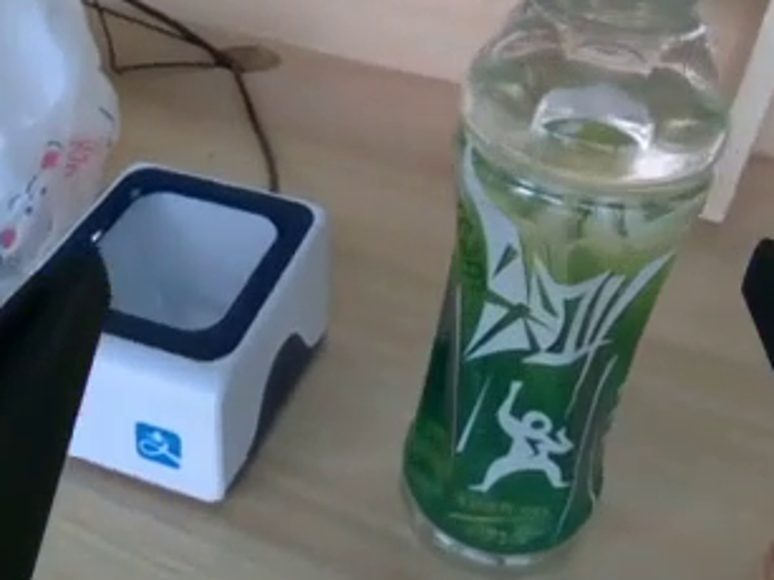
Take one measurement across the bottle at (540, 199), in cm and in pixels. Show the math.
Real size ~ 5.8 cm
Edges: (458, 186), (692, 225)
Size in the image = sqrt((692 - 458)**2 + (225 - 186)**2) = 237 px
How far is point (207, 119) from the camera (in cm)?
54.1
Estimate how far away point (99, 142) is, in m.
0.454
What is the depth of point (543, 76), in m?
0.185
